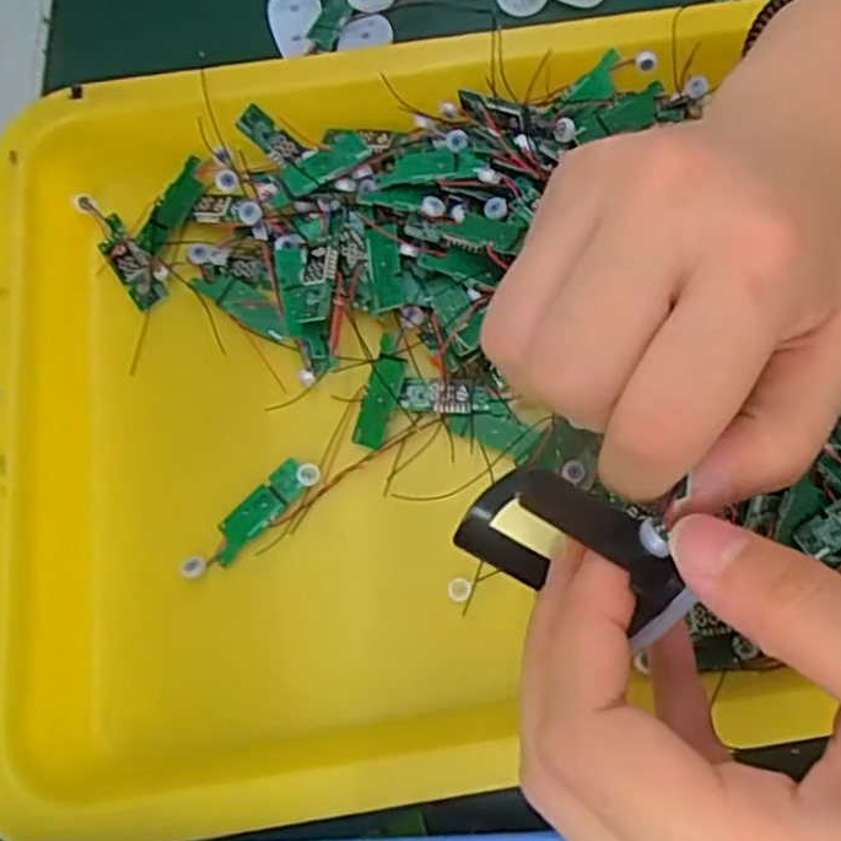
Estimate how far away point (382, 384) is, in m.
0.286
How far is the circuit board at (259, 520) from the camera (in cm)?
27.8
